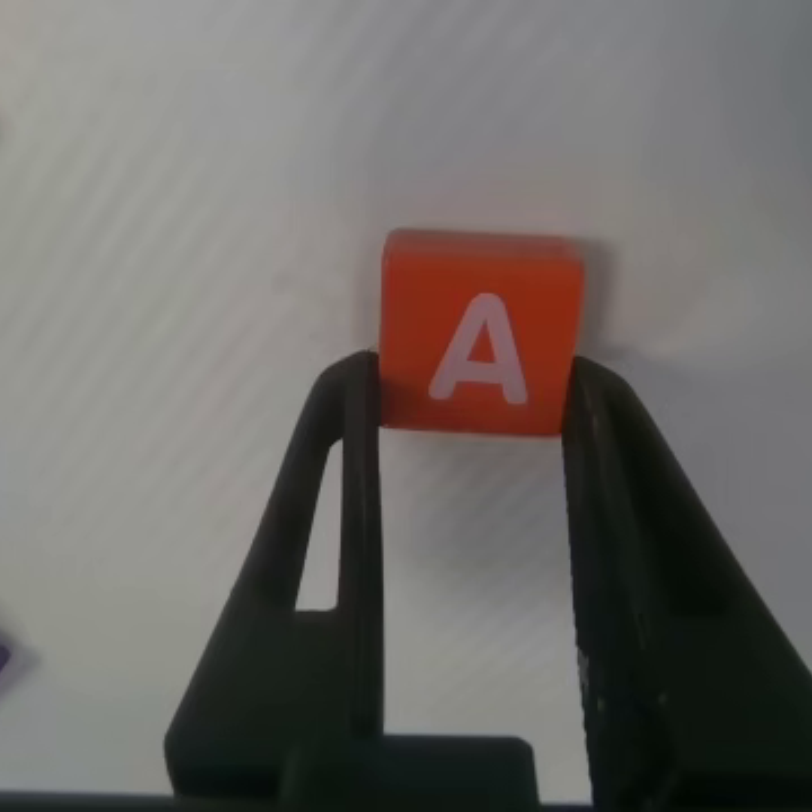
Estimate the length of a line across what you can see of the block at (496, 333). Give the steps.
Actual size ≈ 3.0 cm
Endpoints: (382, 329), (575, 337)
Size in pixels = √((575 − 382)² + (337 − 329)²) = 193 px
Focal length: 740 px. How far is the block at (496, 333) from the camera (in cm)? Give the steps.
Distance = focal length × actual size / size in pixels = 740 × 3.0 / 193 = 11.5 cm
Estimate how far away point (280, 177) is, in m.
0.118
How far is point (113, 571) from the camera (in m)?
0.155
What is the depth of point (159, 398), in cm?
13.7
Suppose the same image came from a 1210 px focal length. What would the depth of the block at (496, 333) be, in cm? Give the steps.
Distance = focal length × actual size / size in pixels = 1210 × 3.0 / 193 = 18.8 cm
